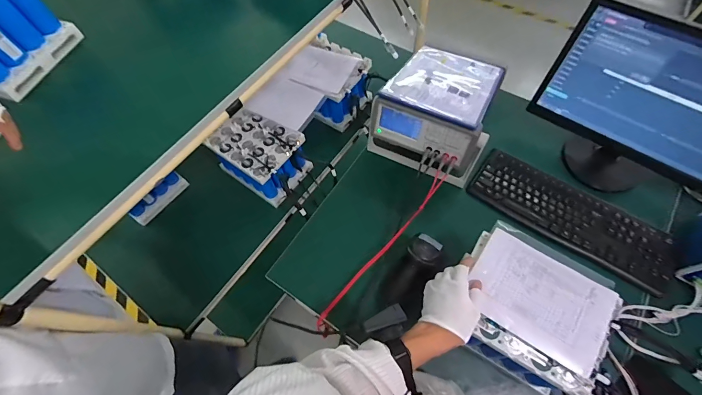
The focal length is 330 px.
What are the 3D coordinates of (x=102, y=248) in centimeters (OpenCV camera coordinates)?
(-67.9, 14.0, 90.6)

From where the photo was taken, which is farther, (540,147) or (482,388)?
(540,147)

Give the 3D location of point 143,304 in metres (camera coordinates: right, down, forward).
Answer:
(-0.580, 0.298, 0.927)

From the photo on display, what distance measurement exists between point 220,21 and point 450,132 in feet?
1.833

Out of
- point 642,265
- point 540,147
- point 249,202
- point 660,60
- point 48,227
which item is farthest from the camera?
point 249,202

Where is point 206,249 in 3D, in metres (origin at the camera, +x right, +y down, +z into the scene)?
(-0.467, 0.169, 1.066)

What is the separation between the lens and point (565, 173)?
84.8cm

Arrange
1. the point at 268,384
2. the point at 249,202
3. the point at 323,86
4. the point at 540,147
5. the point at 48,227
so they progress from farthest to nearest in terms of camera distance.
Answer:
1. the point at 249,202
2. the point at 323,86
3. the point at 540,147
4. the point at 48,227
5. the point at 268,384

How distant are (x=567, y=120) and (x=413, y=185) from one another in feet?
1.293

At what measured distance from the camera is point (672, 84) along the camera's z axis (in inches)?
24.36

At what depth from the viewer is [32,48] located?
0.581 metres

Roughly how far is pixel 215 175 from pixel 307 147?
0.312 meters

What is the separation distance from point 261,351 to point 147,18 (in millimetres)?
1100

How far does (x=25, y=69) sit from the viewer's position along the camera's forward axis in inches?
22.51

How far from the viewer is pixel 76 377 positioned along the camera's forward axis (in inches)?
19.15

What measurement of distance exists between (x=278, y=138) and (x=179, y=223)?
42.6cm

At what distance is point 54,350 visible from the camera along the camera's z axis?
1.541ft

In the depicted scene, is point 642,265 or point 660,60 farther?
point 642,265

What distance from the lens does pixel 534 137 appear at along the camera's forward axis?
871 mm

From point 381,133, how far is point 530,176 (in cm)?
37.7

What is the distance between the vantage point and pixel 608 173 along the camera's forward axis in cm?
79.8

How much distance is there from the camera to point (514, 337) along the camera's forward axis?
20.78 inches

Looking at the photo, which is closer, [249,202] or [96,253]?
[96,253]
